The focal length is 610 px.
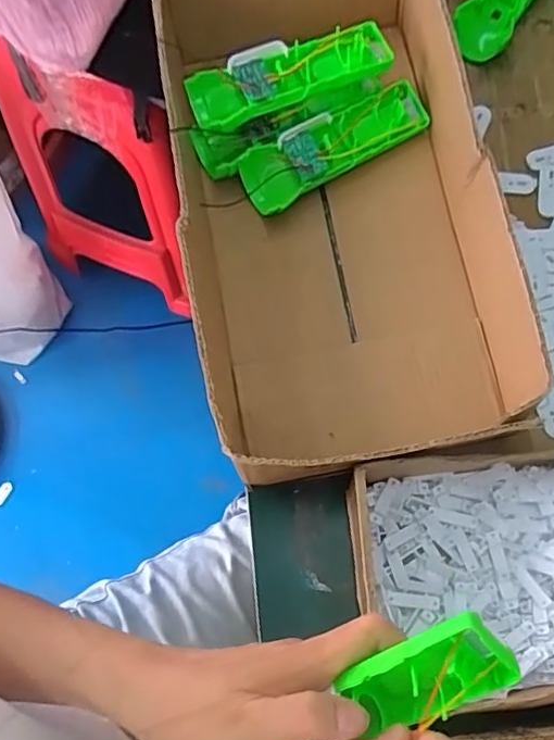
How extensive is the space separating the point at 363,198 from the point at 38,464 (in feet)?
3.055

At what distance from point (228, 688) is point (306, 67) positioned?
0.470 meters

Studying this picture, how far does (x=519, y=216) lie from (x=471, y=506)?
0.843 feet

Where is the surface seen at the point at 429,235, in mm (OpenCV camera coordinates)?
(124, -93, 503)

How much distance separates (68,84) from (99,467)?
0.638 meters

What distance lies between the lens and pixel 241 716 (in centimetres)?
23.5

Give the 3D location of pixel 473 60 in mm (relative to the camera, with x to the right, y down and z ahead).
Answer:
(182, -258, 609)

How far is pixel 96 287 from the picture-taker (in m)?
1.375

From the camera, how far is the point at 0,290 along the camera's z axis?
3.801ft

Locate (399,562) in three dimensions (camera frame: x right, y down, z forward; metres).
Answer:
(0.090, 0.145, 0.412)

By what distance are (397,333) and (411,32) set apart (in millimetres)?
282

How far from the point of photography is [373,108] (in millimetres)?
566

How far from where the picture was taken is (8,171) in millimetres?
1364

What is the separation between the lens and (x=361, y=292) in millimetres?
514

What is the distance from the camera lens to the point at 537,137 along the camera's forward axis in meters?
0.586

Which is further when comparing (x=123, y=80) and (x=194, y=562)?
(x=123, y=80)

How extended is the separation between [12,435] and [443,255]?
40.21 inches

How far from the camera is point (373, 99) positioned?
58.1 centimetres

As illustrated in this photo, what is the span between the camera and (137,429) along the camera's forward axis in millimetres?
1236
